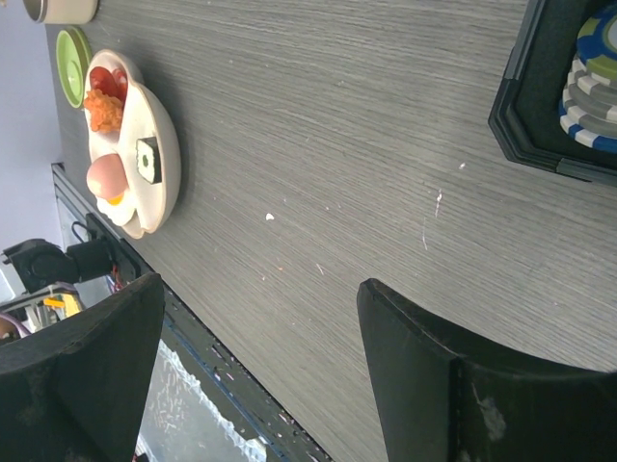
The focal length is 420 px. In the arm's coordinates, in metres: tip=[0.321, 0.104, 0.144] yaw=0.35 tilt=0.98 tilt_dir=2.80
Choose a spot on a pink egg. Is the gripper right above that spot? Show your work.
Pink egg: at (106, 180)
Going straight down, the gripper lands at: (443, 217)
Gap right in the picture: about -0.373 m
Gap up in the picture: about -0.025 m, after correcting for the viewing angle (in raw pixels, the point is above the landing spot)
Picture right, in the arm's axes = (cos(yaw), sin(yaw)) = (cos(0.35), sin(0.35)) = (0.939, 0.343)
Picture up, in the arm's axes = (-sin(yaw), cos(yaw)) = (-0.343, 0.939)
Move = gap right * picture right + gap up * picture up = -0.373 * (0.939, 0.343) + (-0.025) * (-0.343, 0.939) = (-0.342, -0.151) m
Goal = tip + move = (0.321, 0.104) + (-0.342, -0.151) = (-0.021, -0.047) m
Distance to move = sqrt((-0.342)^2 + (-0.151)^2) = 0.374 m
Lined up (within 0.02 m)? 0.374 >= 0.02, so no
